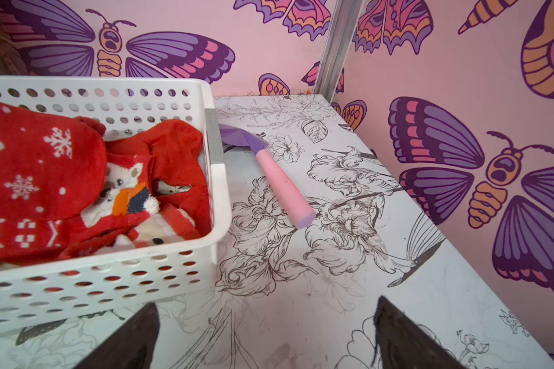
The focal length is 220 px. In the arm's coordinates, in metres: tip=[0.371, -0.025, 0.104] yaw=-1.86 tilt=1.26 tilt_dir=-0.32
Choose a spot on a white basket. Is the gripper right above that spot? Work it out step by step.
White basket: at (7, 300)
Spot straight below the gripper: (255, 362)
Gap right in the image: about -0.139 m
Gap up in the image: about 0.013 m
Image right, in the arm's axes = (cos(yaw), sin(yaw)) = (cos(-1.86), sin(-1.86)) = (-0.285, -0.958)
Image up, in the arm's axes = (-sin(yaw), cos(yaw)) = (0.958, -0.285)
Move = gap right * image right + gap up * image up = -0.139 * (-0.285, -0.958) + 0.013 * (0.958, -0.285) = (0.052, 0.129) m
Target = tip + move = (0.371, -0.025) + (0.052, 0.129) = (0.423, 0.104) m
Distance to move = sqrt(0.052^2 + 0.129^2) = 0.139 m
Lined up (within 0.02 m)? 0.139 >= 0.02, so no
